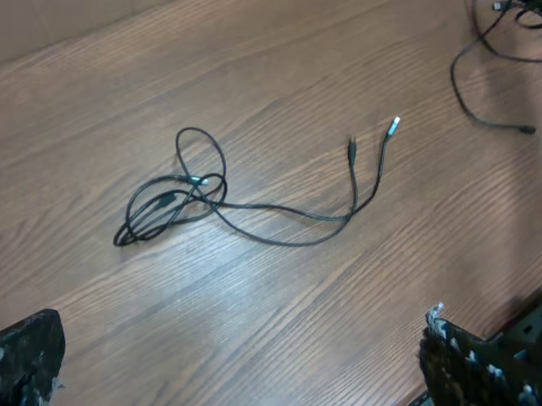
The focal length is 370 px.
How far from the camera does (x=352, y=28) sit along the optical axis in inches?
27.40

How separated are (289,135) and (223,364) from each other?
35.9 centimetres

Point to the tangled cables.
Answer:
(181,197)

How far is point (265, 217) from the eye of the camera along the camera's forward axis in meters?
0.556

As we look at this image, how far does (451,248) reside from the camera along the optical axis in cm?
59.9

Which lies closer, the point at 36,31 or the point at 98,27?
the point at 36,31

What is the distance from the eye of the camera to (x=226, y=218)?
544 mm

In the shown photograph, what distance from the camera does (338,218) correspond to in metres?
0.577

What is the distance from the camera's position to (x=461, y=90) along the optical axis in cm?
69.9

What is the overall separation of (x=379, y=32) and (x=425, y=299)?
1.610 ft

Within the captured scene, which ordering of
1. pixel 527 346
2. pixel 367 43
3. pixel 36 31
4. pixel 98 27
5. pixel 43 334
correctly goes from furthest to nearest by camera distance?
pixel 367 43 > pixel 98 27 > pixel 36 31 > pixel 527 346 > pixel 43 334

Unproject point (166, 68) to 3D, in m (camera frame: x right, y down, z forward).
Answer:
(-0.174, -0.224, 0.599)

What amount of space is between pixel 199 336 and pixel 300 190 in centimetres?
26.3

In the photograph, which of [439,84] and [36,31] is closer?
[36,31]

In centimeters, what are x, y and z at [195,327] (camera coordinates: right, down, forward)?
(-10.3, 16.9, 49.2)

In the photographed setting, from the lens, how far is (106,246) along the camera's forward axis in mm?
500

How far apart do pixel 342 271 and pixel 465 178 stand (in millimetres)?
280

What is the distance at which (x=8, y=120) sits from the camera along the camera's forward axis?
0.525 m
